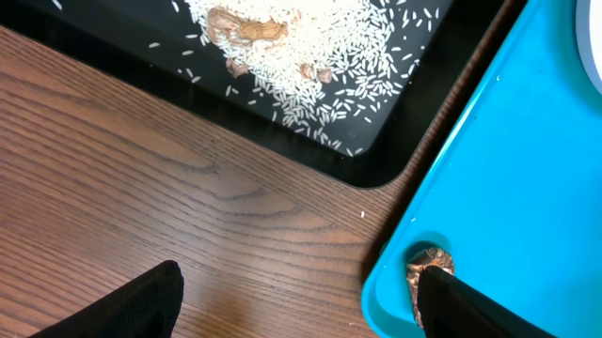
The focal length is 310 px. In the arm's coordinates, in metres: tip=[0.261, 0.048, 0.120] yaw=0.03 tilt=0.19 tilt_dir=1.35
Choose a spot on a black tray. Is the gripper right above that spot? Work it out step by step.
Black tray: pixel (70, 33)
Going straight down, the gripper lands at: (292, 168)
Error right in the picture ≈ -0.132 m
Error up in the picture ≈ 0.086 m
Picture right, in the arm's axes = (cos(yaw), sin(yaw)) = (cos(0.03), sin(0.03)) = (1.000, 0.030)
Picture up, in the arm's axes = (-sin(yaw), cos(yaw)) = (-0.030, 1.000)
Move = error right × picture right + error up × picture up = -0.132 × (1.000, 0.030) + 0.086 × (-0.030, 1.000) = (-0.135, 0.082) m
Goal = tip + move = (0.261, 0.048) + (-0.135, 0.082) = (0.126, 0.130) m
Distance to move = √((-0.135)² + 0.082²) = 0.158 m
Lined up (within 0.02 m)? 0.158 ≥ 0.02, so no
